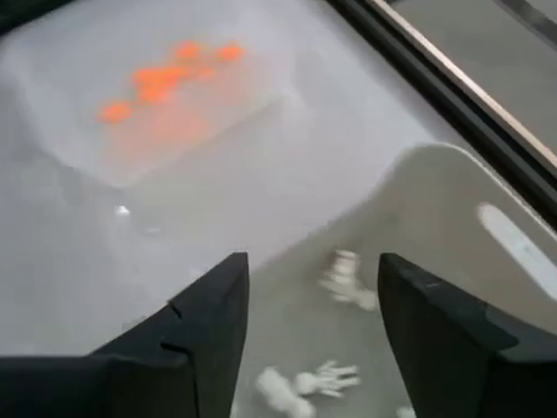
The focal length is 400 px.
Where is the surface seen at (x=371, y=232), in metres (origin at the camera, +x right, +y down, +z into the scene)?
(0.058, 0.014, 0.248)

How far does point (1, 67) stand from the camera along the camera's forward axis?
0.373 meters

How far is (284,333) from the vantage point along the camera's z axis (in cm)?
23.7

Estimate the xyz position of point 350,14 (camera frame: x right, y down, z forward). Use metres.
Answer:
(0.062, -0.168, 0.340)

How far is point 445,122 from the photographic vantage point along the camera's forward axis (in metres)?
0.289

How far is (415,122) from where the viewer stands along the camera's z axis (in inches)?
11.54

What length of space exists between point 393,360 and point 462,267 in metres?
0.067

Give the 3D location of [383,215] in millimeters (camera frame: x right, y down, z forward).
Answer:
(63, 4, 238)

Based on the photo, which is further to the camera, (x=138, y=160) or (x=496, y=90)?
(x=496, y=90)

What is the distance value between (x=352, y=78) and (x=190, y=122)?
134 mm

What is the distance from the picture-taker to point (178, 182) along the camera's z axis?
296 millimetres

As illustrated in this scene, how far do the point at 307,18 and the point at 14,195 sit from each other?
283mm

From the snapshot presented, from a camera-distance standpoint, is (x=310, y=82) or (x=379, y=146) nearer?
(x=379, y=146)

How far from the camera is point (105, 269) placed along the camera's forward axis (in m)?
0.273

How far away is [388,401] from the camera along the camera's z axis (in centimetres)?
21.4

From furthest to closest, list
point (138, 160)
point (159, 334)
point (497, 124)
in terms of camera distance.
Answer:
point (138, 160), point (497, 124), point (159, 334)

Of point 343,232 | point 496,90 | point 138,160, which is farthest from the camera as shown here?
point 496,90

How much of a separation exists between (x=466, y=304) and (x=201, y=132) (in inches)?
10.50

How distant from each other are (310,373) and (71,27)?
383 millimetres

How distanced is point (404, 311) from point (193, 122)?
0.866 ft

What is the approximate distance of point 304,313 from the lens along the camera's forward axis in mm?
240

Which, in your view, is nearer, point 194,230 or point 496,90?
point 194,230

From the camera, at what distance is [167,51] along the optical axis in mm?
353
